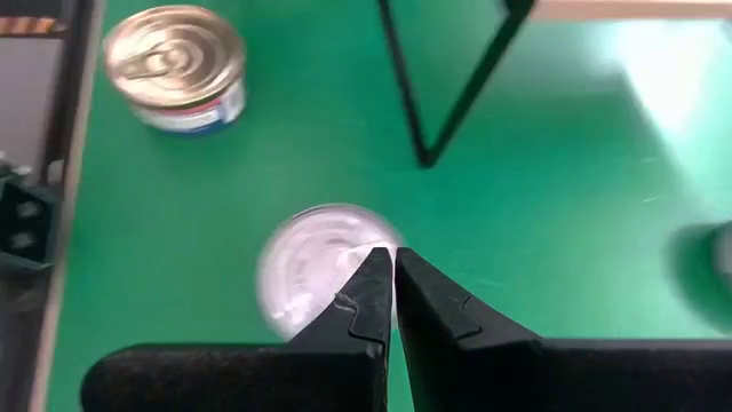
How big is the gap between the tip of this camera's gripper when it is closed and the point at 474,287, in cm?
15.9

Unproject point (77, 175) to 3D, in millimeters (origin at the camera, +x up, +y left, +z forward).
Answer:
(18, 190, 245)

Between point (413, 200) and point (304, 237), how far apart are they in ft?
0.30

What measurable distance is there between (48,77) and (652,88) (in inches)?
20.40

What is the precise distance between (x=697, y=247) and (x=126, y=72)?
429 mm

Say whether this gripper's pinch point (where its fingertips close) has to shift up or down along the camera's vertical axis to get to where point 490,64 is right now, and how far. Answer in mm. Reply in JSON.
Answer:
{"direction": "up", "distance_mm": 87}

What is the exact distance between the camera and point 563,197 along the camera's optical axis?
0.29 m

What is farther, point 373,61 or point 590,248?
point 373,61

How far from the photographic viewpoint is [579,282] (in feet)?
0.86

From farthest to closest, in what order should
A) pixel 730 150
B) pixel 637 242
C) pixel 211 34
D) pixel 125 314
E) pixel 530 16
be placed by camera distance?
pixel 730 150 → pixel 637 242 → pixel 211 34 → pixel 125 314 → pixel 530 16

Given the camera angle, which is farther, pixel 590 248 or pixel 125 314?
pixel 590 248

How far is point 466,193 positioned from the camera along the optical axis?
279 mm

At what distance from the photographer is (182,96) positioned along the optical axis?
231 mm

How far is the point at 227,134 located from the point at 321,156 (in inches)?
2.80

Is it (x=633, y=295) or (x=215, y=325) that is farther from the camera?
(x=633, y=295)

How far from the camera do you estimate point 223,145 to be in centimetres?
26.8

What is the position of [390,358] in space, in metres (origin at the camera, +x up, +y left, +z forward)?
(-0.094, -0.016, 0.225)

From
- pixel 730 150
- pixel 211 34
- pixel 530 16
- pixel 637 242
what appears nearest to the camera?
pixel 530 16

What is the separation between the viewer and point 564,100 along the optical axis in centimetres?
33.3

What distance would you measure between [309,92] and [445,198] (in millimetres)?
137

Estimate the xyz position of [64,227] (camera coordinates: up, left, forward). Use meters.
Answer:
(-0.015, 0.187, 0.230)

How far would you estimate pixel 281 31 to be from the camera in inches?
12.63

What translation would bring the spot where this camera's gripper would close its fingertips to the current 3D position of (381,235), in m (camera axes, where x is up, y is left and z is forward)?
(0.000, 0.000, 0.115)

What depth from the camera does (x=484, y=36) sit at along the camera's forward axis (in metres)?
0.35

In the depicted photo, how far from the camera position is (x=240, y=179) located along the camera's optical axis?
10.21 inches

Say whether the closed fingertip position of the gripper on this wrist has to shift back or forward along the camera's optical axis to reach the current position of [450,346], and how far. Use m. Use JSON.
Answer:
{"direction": "back", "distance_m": 0.049}

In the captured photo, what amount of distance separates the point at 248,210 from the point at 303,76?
0.12m
